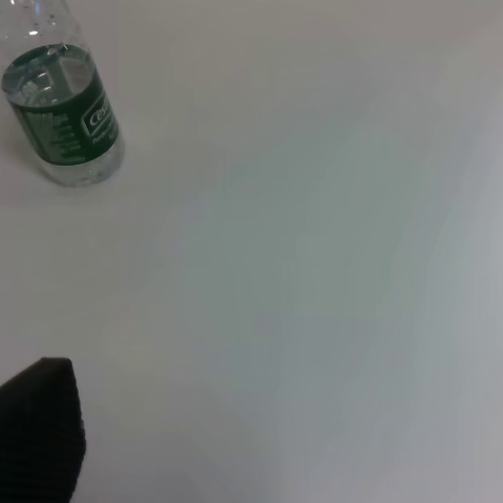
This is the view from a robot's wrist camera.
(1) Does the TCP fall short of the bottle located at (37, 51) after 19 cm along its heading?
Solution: Yes
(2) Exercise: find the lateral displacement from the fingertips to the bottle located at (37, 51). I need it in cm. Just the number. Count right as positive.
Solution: -16.5
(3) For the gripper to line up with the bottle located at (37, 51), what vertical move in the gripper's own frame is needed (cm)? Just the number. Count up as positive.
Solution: 4.2
